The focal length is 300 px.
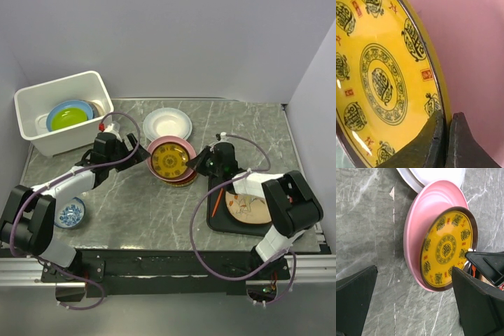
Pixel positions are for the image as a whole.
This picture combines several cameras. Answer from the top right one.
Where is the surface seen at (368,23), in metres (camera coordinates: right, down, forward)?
(-0.030, -0.037, 0.186)

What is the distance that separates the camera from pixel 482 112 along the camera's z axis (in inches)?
6.61

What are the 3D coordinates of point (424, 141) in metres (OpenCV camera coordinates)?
(0.002, 0.020, 0.102)

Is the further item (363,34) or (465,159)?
(363,34)

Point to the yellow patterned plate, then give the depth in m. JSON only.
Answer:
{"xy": [373, 75], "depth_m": 0.204}

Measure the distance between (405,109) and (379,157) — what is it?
5.6cm

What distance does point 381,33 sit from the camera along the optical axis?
18.1 cm

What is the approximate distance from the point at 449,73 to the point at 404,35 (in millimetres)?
44

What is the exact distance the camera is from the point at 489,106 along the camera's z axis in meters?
0.163

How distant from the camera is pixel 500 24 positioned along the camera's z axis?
152 millimetres

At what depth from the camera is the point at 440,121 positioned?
0.126 m

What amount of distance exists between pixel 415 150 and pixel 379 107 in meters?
0.117

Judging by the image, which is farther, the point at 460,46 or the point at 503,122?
the point at 460,46

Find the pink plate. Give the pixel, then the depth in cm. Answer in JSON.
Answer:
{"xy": [477, 31], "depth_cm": 17.0}

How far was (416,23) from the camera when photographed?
130 mm

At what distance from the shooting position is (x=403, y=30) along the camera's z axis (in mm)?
160

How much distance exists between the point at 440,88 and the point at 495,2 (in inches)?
2.29

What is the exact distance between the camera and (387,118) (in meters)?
0.205
